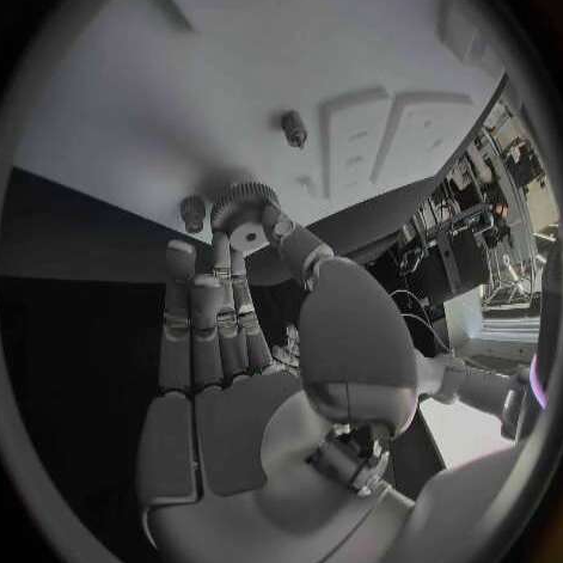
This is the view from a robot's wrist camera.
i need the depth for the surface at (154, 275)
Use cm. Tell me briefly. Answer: About 22cm.
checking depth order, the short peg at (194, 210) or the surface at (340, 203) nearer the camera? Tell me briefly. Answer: It looks like the short peg at (194, 210) is nearer.
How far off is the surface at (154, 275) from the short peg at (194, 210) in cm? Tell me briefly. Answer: About 18cm, straight-line.
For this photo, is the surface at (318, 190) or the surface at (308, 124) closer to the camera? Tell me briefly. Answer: the surface at (308, 124)
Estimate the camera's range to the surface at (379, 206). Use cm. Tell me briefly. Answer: Somewhere near 28cm.
